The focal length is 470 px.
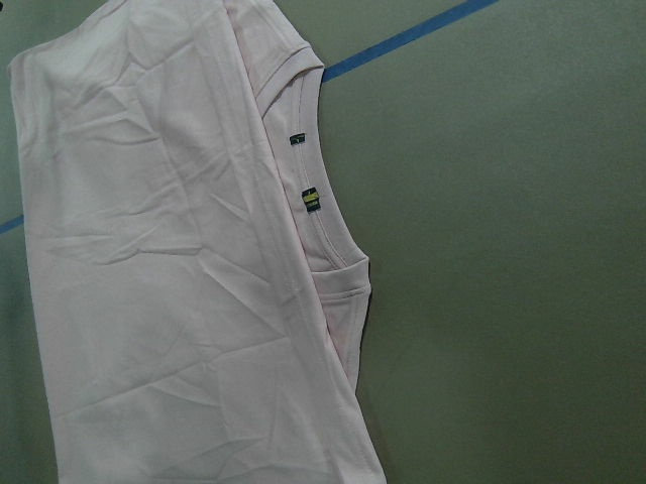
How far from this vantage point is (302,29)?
0.371 metres

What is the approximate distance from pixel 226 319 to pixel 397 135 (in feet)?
0.636

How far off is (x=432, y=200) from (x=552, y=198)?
72mm

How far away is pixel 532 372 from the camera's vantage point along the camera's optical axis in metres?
0.278

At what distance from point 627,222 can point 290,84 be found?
25.2cm

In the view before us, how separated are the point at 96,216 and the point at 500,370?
382mm

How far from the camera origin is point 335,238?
339 millimetres

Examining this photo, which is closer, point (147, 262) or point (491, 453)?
point (491, 453)

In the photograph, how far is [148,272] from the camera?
0.415m

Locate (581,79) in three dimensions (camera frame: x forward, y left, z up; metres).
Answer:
(0.281, -0.156, 0.098)

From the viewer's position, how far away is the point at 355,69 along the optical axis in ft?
1.138

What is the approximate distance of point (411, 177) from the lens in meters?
0.321

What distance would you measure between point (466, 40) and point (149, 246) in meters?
0.306

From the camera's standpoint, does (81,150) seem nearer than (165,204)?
No

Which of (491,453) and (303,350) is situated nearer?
(491,453)

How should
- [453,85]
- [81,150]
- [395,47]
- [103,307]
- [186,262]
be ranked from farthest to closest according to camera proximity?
[81,150] → [103,307] → [186,262] → [395,47] → [453,85]

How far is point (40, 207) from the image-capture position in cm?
48.9

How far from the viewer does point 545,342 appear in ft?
0.907

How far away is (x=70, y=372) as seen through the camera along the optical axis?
0.447 m

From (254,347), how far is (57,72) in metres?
0.379

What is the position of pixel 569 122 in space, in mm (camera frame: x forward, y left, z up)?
(282, -148, 71)

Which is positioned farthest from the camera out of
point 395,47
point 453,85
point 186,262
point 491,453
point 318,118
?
point 186,262

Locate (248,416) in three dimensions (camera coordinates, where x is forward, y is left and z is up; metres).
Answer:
(0.355, 0.057, -0.135)
